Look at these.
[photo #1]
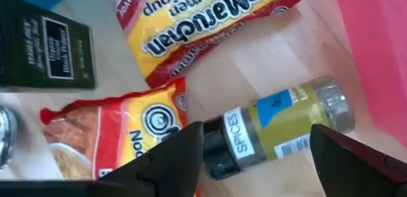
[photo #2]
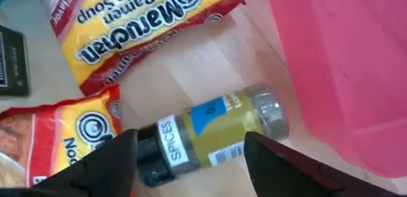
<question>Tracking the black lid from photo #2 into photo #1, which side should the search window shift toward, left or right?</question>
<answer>right</answer>
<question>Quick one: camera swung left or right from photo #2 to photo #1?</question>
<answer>left</answer>
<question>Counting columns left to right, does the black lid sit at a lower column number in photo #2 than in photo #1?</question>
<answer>yes</answer>
